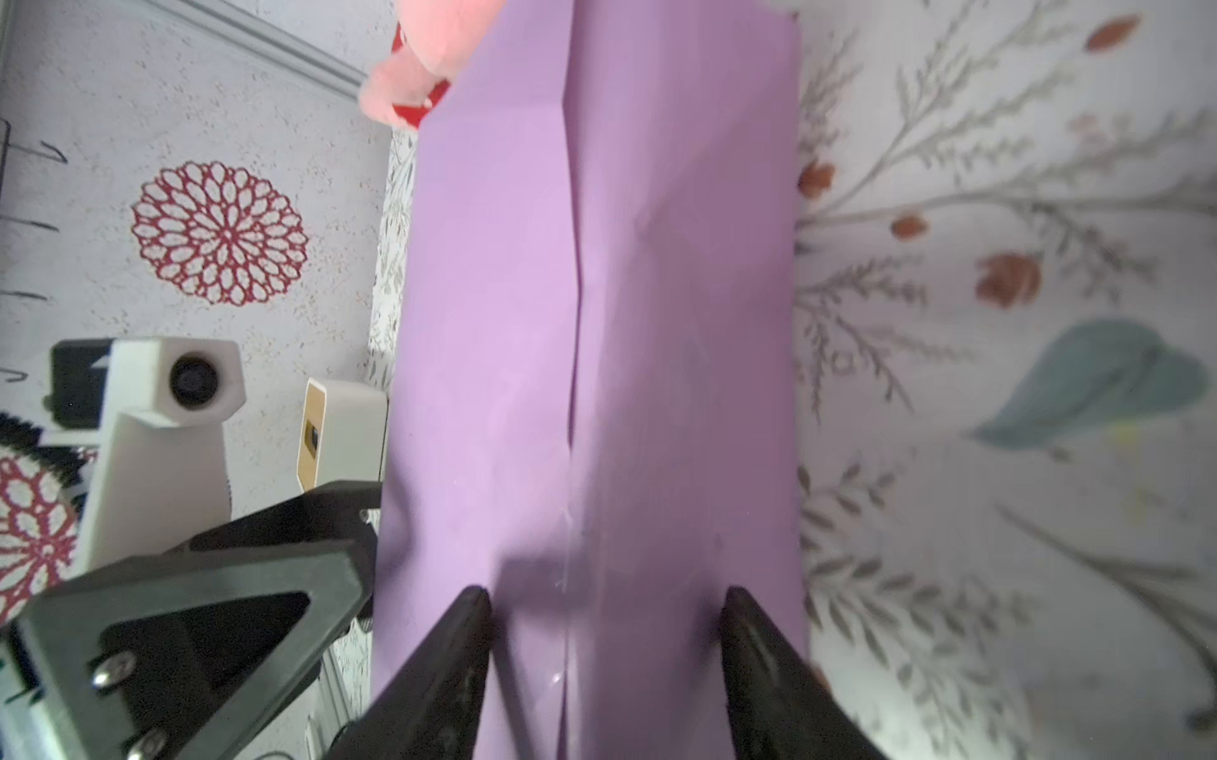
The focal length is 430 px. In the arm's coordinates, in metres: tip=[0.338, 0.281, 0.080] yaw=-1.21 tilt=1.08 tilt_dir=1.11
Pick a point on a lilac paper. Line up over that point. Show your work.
Lilac paper: pixel (589, 484)
Spot straight below the gripper: (600, 611)
Gap right in the image ≈ 0.017 m (measured in the arm's xy plane; from this camera angle, the point appears left of the landing spot)
Gap up in the image ≈ 0.026 m
Image right, in the arm's axes = (cos(yaw), sin(yaw)) = (cos(-1.21), sin(-1.21)) = (0.353, -0.936)
Image up, in the arm's axes = (-sin(yaw), cos(yaw)) = (0.936, 0.353)
Move = gap right × image right + gap up × image up = 0.017 × (0.353, -0.936) + 0.026 × (0.936, 0.353) = (0.030, -0.007) m
New position = tip + move = (0.338, 0.281) + (0.030, -0.007) = (0.368, 0.274) m
Distance to move = √(0.030² + (-0.007)²) = 0.031 m
Lined up to begin with (within 0.02 m)? 0.031 ≥ 0.02, so no
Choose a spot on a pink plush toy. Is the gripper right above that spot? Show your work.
Pink plush toy: pixel (445, 27)
Spot straight below the gripper: (600, 611)
Gap right in the image ≈ -0.127 m
Gap up in the image ≈ 0.264 m
Image right, in the arm's axes = (cos(yaw), sin(yaw)) = (cos(-1.21), sin(-1.21)) = (0.353, -0.936)
Image up, in the arm's axes = (-sin(yaw), cos(yaw)) = (0.936, 0.353)
Move = gap right × image right + gap up × image up = -0.127 × (0.353, -0.936) + 0.264 × (0.936, 0.353) = (0.202, 0.212) m
New position = tip + move = (0.338, 0.281) + (0.202, 0.212) = (0.540, 0.493) m
Distance to move = √(0.202² + 0.212²) = 0.293 m
Lined up (within 0.02 m)? 0.293 ≥ 0.02, so no
